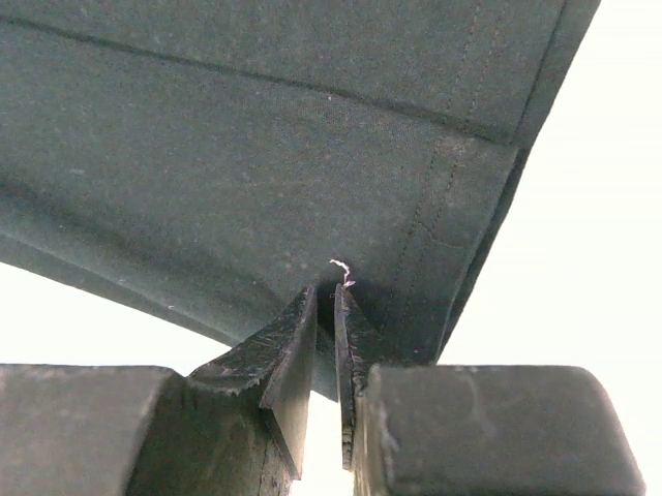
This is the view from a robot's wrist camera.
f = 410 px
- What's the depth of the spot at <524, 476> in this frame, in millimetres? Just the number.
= 29
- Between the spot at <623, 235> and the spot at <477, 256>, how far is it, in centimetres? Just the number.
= 4.5
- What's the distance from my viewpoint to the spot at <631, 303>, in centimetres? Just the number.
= 13.6
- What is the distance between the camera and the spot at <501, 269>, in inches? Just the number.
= 5.6
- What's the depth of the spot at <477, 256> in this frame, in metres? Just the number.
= 0.136
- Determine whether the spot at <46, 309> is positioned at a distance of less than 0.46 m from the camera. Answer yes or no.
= Yes
